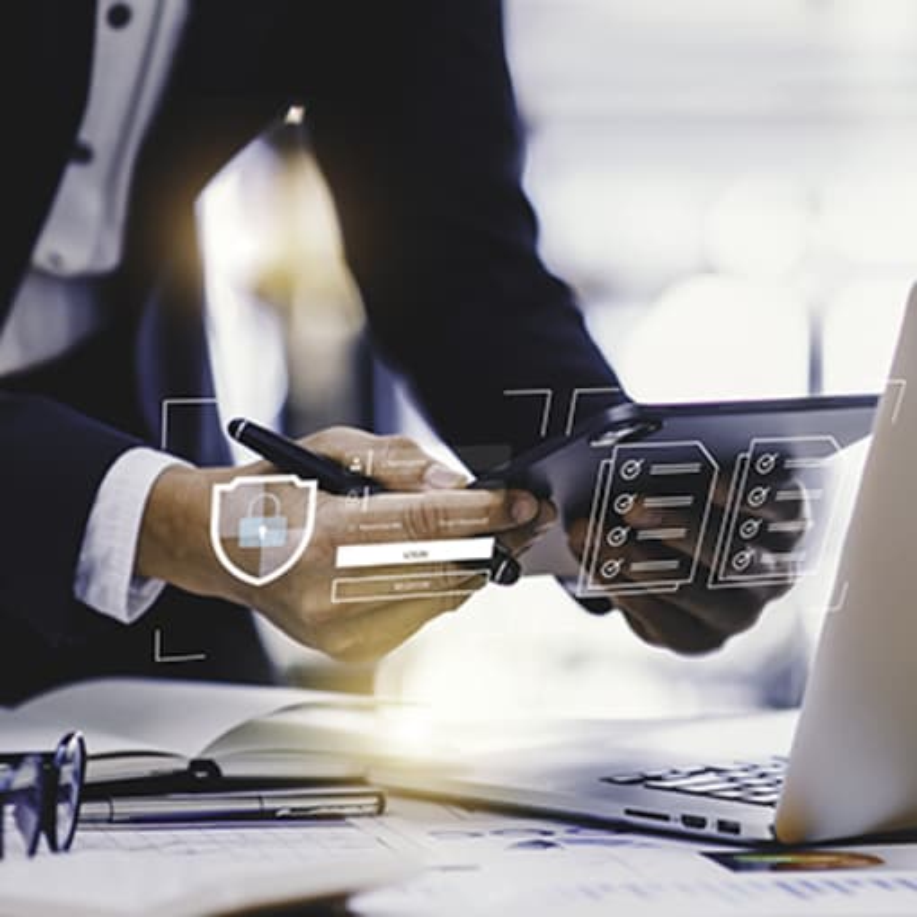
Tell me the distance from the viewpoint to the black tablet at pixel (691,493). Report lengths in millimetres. 1306 mm.
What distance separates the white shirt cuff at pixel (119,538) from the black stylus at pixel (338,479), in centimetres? 10.6 cm.
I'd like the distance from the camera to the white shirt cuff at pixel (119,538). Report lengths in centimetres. 126.6 cm.
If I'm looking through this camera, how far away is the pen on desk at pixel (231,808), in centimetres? 121.9 cm.
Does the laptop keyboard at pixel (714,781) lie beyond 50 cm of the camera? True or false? True.
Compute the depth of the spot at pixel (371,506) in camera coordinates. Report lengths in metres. 1.271 m.
